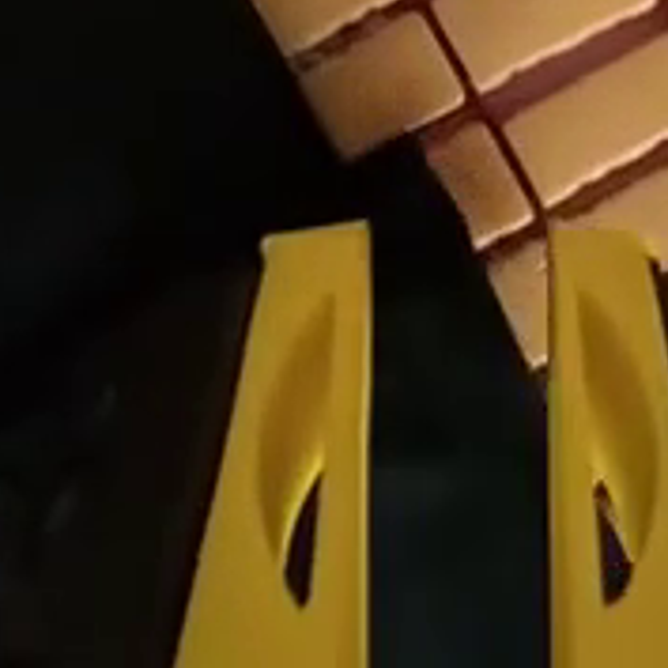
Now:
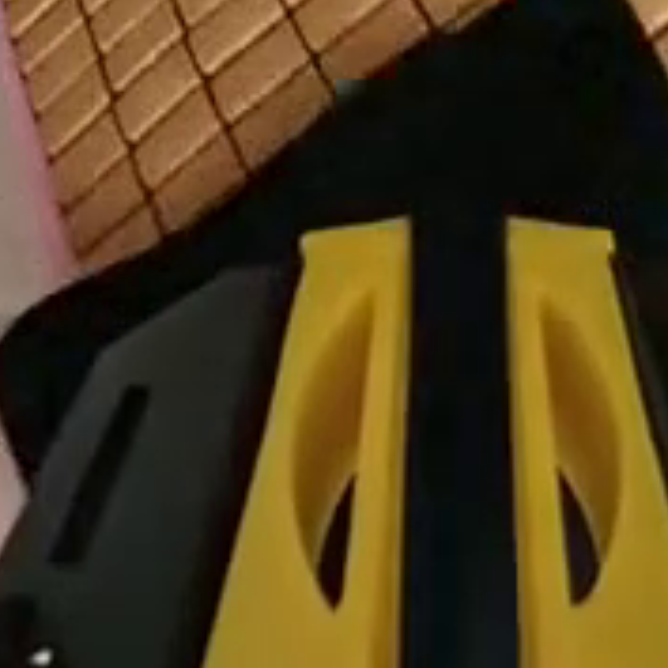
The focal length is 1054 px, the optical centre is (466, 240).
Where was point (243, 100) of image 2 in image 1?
out of view
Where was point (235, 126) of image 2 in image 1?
out of view
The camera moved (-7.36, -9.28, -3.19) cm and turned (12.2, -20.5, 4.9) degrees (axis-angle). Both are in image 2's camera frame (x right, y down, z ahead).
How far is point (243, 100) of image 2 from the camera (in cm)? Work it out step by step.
Same point in image 1: out of view, so can't triangulate
Depth ≈ 36.1 cm
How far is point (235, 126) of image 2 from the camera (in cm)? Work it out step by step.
Same point in image 1: out of view, so can't triangulate
Depth ≈ 36.1 cm
